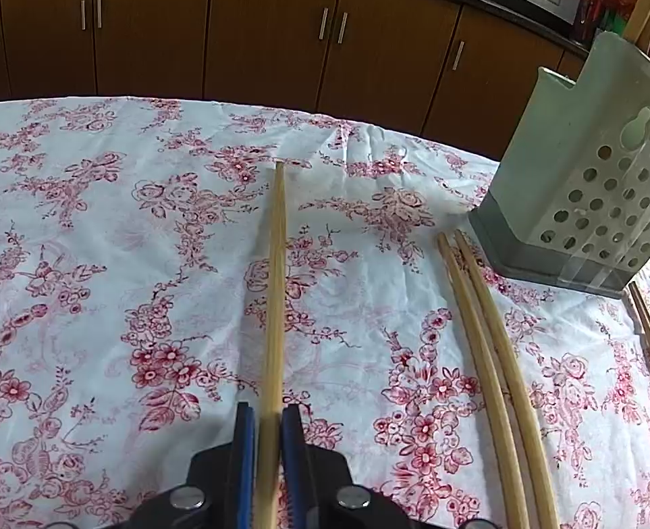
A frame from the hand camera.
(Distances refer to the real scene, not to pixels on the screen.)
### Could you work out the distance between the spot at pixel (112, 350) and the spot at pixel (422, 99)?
Around 54.4 in.

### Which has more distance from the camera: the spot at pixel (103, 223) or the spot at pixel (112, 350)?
The spot at pixel (103, 223).

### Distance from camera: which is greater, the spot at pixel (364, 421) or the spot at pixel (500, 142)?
The spot at pixel (500, 142).

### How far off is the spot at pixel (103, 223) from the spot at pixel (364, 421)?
Around 5.6 in.

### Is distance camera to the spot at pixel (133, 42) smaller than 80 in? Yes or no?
Yes.

